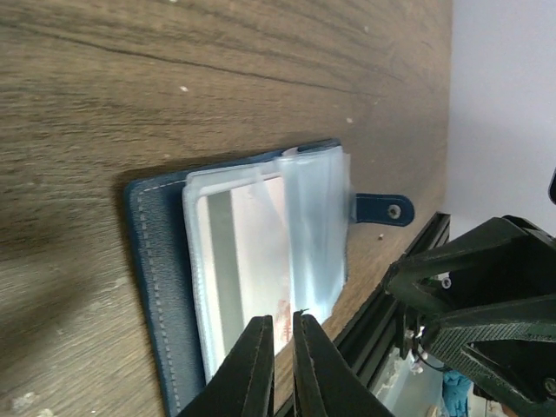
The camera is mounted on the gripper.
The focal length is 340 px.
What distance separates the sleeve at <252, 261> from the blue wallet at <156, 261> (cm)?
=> Around 4.6 centimetres.
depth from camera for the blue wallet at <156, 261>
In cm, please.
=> Depth: 11.0 centimetres.
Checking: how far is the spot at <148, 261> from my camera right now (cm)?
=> Close to 10.8 centimetres.
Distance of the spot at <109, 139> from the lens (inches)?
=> 3.9 inches.
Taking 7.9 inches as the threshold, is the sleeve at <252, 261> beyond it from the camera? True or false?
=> False.
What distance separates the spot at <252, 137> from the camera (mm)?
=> It's 155 millimetres away.
